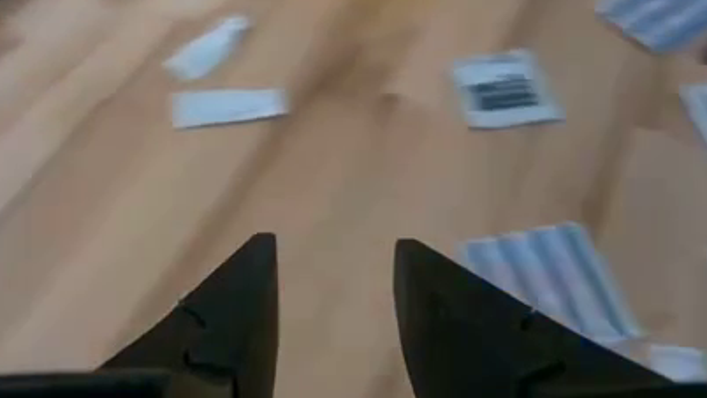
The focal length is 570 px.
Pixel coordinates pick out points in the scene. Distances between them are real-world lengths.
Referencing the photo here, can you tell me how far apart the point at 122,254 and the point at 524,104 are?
23.3cm

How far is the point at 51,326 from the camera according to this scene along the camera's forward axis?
0.812 feet

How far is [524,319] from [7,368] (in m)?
0.242

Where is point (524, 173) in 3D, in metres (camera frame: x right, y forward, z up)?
(0.089, 0.310, 0.014)

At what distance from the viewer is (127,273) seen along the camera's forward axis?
10.40 inches

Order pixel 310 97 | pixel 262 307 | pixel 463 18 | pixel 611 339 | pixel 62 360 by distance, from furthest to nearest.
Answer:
pixel 463 18 > pixel 310 97 > pixel 611 339 > pixel 62 360 > pixel 262 307

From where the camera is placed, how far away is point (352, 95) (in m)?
0.331

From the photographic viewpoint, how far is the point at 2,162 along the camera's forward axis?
0.292 metres

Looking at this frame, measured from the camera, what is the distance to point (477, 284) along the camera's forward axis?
0.088 m

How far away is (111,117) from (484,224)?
0.212m

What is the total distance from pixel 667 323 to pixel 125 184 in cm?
26.6

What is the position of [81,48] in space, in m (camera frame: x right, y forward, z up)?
(-0.173, 0.341, 0.096)

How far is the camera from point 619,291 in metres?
0.278

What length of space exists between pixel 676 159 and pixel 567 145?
2.21 inches

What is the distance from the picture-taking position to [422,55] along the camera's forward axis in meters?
0.352

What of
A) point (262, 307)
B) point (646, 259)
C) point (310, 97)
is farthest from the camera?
point (310, 97)

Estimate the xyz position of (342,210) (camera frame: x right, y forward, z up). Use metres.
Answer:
(-0.007, 0.291, -0.005)

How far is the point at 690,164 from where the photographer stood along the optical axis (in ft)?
1.047

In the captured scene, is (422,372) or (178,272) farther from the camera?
(178,272)

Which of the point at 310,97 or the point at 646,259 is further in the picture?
the point at 310,97

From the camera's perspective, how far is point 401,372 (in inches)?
9.86

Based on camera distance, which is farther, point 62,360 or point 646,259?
point 646,259
